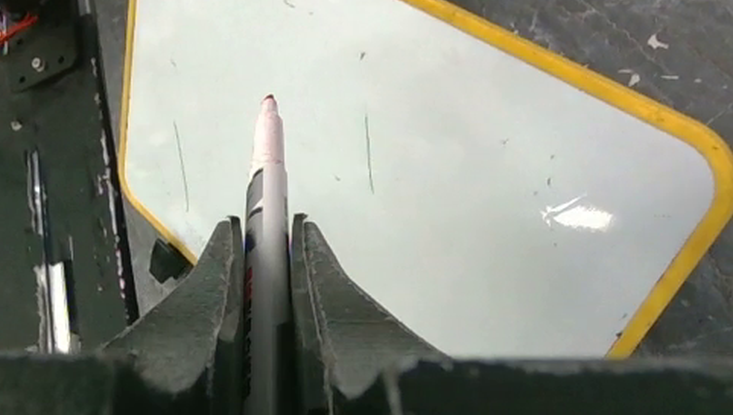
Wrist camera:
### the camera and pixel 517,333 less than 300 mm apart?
yes

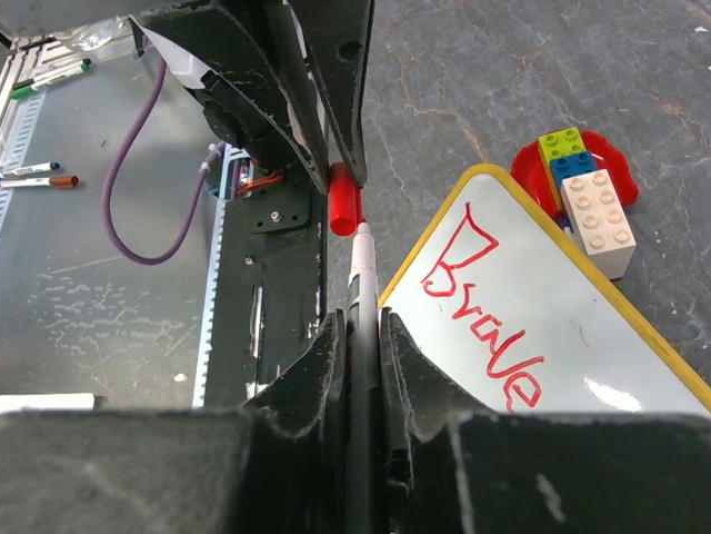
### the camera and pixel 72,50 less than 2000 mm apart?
yes

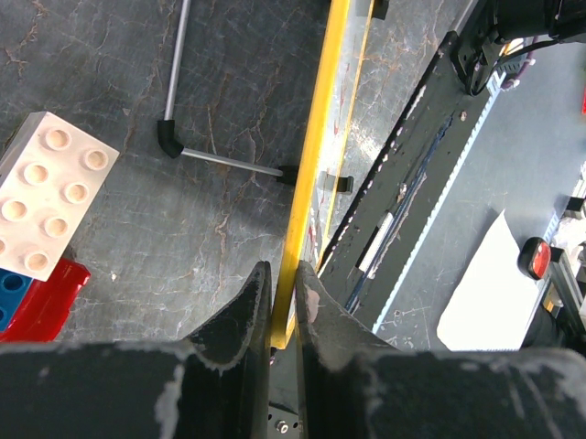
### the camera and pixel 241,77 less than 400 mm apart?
yes

